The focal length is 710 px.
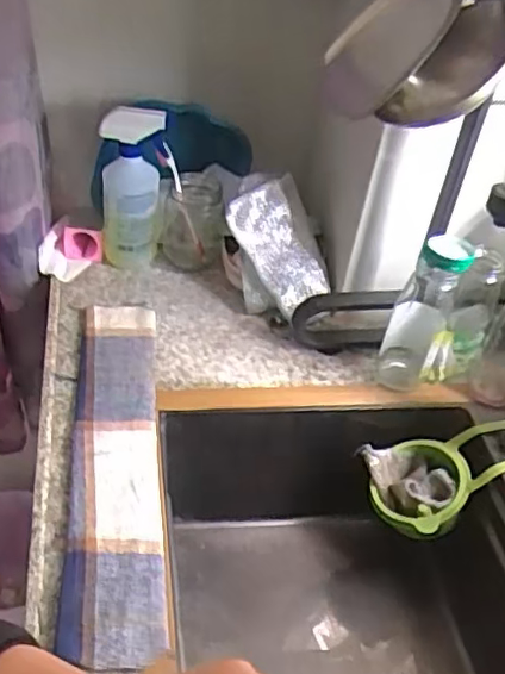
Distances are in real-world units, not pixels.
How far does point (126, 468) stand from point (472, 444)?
388 mm

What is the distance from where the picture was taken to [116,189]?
918 mm

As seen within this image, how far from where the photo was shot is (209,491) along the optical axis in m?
0.936

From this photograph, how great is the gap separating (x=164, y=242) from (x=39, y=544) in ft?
1.674

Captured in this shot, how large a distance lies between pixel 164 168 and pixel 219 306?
194 millimetres

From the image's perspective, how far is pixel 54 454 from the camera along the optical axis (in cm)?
69.5

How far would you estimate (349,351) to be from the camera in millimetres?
868

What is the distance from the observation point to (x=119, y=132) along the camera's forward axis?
0.865 meters

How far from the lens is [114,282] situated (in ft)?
3.098

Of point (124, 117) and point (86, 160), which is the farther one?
point (86, 160)

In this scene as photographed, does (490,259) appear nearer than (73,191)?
Yes

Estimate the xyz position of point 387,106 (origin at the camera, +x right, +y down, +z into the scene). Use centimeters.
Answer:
(8.2, -14.0, 44.8)

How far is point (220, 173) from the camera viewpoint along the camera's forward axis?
0.974 meters

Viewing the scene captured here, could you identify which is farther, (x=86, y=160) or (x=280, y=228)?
(x=86, y=160)

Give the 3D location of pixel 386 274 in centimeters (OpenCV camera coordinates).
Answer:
(16.3, -7.5, 88.3)

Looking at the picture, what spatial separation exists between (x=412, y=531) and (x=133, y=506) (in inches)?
12.69

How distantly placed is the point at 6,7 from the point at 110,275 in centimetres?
33.3

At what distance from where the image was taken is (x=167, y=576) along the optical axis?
60.6cm

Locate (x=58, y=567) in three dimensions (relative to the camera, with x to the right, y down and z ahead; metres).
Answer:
(-0.169, 0.202, 0.597)

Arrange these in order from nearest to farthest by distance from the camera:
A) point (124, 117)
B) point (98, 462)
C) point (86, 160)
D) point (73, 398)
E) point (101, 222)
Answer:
point (98, 462), point (73, 398), point (124, 117), point (101, 222), point (86, 160)

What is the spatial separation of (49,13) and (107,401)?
0.636 m

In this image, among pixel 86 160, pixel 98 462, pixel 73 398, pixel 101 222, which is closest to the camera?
pixel 98 462

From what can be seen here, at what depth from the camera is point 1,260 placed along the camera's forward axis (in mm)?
918
